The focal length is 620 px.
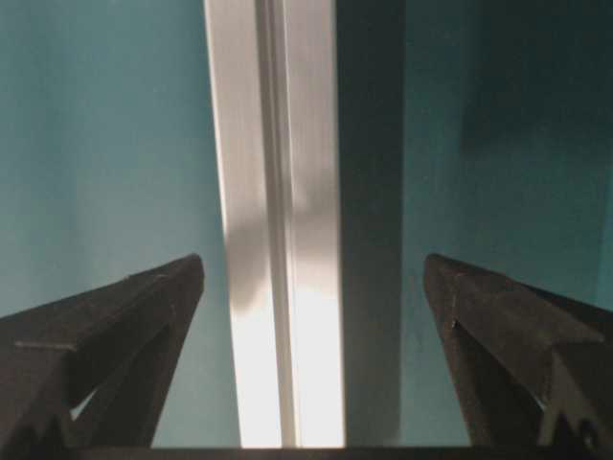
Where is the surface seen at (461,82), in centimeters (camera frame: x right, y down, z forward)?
(4.9, -4.9, 19.4)

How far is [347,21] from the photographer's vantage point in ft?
0.616

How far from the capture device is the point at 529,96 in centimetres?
19.4

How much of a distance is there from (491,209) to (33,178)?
15.5 centimetres

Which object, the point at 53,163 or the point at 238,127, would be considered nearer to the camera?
the point at 238,127

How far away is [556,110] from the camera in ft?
0.640

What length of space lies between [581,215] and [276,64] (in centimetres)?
11.6

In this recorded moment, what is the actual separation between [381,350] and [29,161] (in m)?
0.140

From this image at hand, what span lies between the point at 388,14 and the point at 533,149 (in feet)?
0.208

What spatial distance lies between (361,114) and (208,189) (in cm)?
5.7

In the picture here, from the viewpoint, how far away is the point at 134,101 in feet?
0.661

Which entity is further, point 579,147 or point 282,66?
point 579,147

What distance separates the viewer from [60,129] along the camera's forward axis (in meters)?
0.206

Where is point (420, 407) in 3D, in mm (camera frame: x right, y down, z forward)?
(44, 64, 236)

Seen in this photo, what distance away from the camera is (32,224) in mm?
218

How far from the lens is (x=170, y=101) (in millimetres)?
201

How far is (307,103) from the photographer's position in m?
0.157

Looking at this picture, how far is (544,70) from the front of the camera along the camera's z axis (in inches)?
7.52

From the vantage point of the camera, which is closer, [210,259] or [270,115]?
[270,115]

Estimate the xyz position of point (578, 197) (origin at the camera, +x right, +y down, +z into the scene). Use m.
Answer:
(0.090, -0.013, 0.204)

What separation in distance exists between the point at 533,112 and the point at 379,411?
12.2 centimetres
